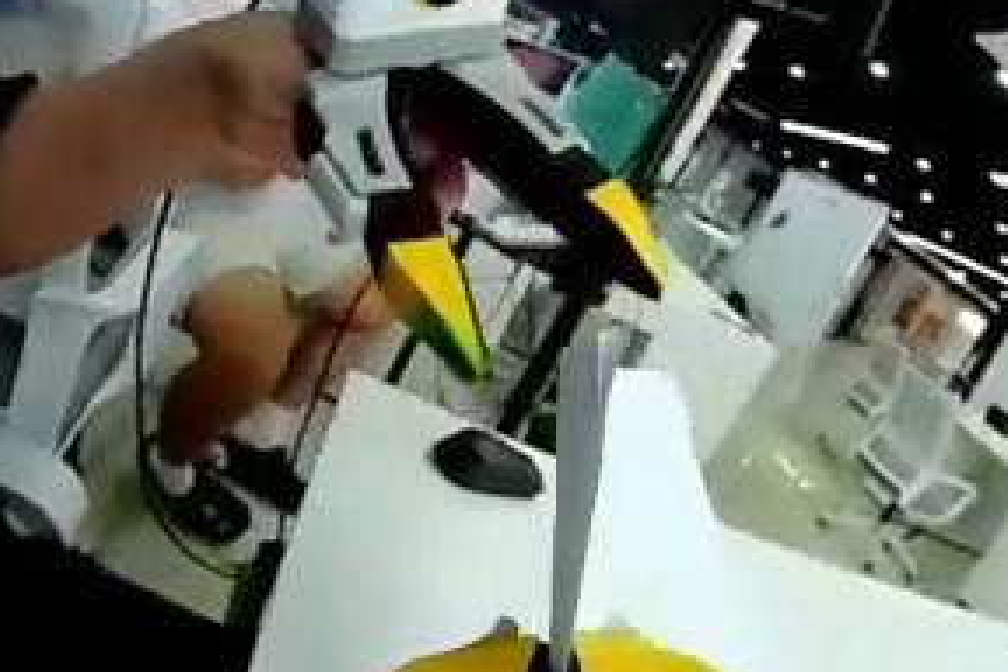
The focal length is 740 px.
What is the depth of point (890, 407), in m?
3.450
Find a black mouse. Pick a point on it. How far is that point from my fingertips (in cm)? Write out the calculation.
Where the fingertips would meet: at (614, 601), depth ≈ 12.8 cm
Black mouse: at (481, 463), depth ≈ 59.4 cm
Ahead = object depth - fingertip depth = 59.4 - 12.8 = 46.6 cm
Right of the fingertips ≈ -7.0 cm
Down from the fingertips ≈ 7.8 cm
Total distance = √(ahead² + right² + down²) = √(46.6² + (-7.0)² + 7.8²) = 47.8 cm
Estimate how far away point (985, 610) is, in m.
3.044
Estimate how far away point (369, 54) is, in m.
0.264
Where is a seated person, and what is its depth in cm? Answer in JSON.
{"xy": [250, 274], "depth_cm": 114.9}
